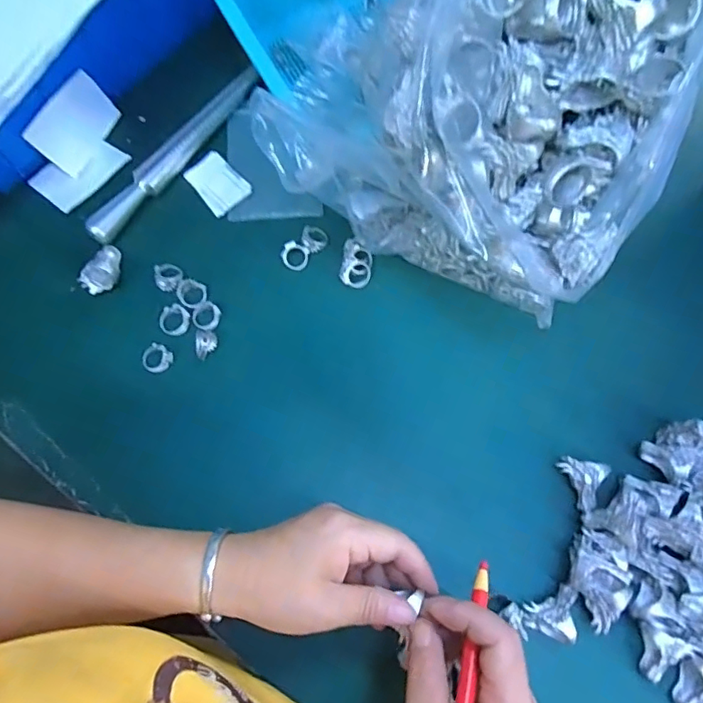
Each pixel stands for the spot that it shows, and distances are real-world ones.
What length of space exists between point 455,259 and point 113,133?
1.080 feet

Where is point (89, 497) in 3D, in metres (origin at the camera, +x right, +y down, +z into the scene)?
(-0.192, 0.109, 0.380)

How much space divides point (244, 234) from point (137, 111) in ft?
0.51

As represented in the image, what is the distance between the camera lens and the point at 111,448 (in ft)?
1.28

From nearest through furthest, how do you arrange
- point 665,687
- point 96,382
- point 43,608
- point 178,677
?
point 178,677 → point 43,608 → point 665,687 → point 96,382

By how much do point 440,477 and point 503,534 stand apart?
2.38 inches

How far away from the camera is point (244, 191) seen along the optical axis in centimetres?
46.3

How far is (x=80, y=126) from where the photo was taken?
466 millimetres

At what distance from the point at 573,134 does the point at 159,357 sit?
1.041ft

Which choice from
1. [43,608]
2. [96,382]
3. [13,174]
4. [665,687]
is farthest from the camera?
[13,174]

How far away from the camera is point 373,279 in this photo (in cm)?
43.8

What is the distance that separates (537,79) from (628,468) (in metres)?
0.27

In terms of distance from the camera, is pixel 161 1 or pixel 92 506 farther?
pixel 161 1

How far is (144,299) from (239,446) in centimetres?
14.3

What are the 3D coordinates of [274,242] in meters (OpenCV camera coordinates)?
(-0.065, -0.088, 0.448)

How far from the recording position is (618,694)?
335 millimetres

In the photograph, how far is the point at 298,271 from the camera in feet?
1.45

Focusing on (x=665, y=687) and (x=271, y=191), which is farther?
(x=271, y=191)

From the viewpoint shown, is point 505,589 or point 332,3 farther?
point 332,3

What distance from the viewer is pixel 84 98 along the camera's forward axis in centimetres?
46.0

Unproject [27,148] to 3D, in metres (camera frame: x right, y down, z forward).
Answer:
(-0.268, -0.165, 0.453)

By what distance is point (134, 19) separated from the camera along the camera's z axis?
17.75 inches

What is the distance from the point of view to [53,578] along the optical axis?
0.915 feet
